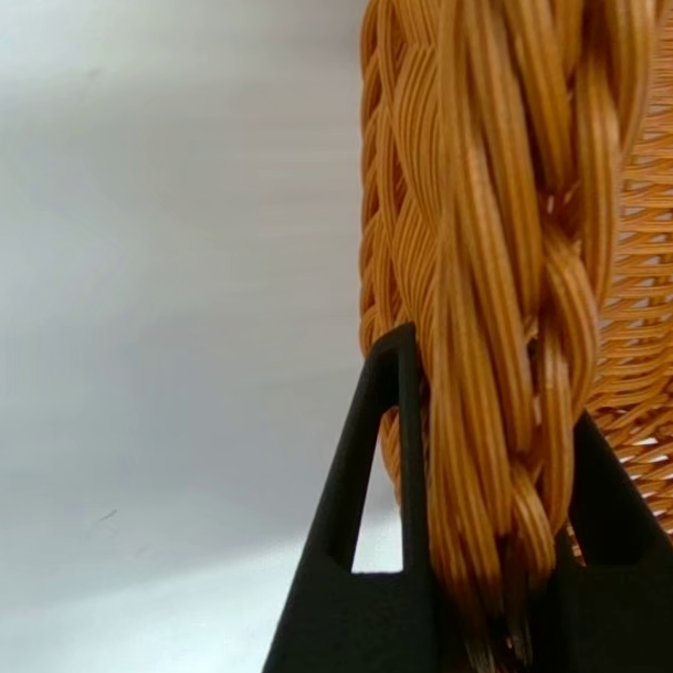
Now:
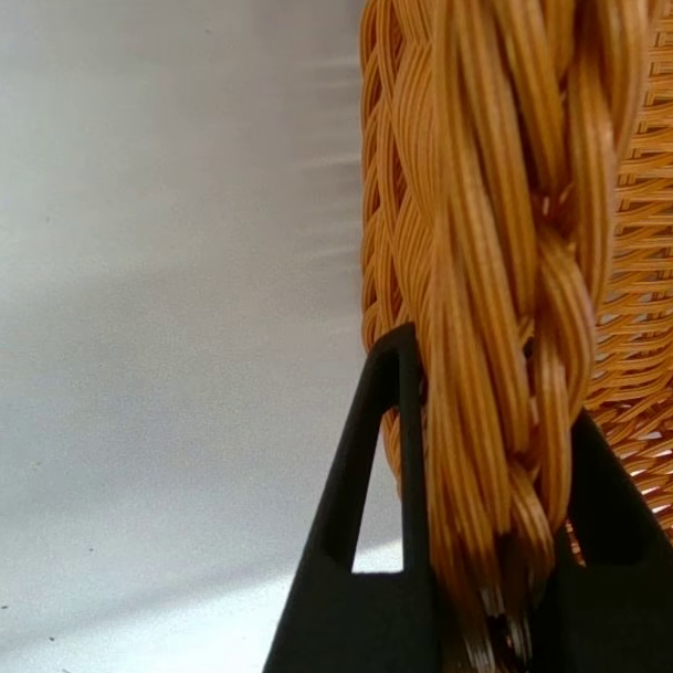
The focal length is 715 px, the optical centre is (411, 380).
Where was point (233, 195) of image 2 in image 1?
[316, 205]
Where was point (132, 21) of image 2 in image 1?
[264, 83]
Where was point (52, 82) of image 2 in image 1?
[209, 119]
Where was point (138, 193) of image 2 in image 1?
[253, 198]
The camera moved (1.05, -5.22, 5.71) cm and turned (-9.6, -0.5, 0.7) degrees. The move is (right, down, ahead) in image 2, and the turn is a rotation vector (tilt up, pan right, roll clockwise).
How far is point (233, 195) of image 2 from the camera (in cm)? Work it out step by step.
In image 1: (316, 205)
Lens distortion: small
With the camera's turn undone = (316, 205) rotated by (9.6, 0.5, -0.7) degrees = (314, 73)
Shift in y = 73 - 195 = -122 px
Pixels from centre = 73 - 380 = -307 px
Depth = (focal length * move down - pixels from centre * move ahead) / shift = (715 * (-5.22) - (-307) * 5.71) / (-122) = (-3732.3 - (-1752.97)) / (-122) = -1979.33 / (-122) = 16.2 cm
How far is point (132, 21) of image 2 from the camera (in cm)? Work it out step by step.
In image 1: (264, 83)
Lens distortion: small
With the camera's turn undone = (264, 83) rotated by (9.6, 0.5, -0.7) degrees = (253, -67)
Shift in x = 253 - 132 = 121 px
Pixels from centre = 253 - 411 = -158 px
Depth = (focal length * move right - pixels from centre * move ahead) / shift = (715 * 1.05 - (-158) * 5.71) / 121 = (750.75 - (-902.18)) / 121 = 1652.93 / 121 = 13.7 cm
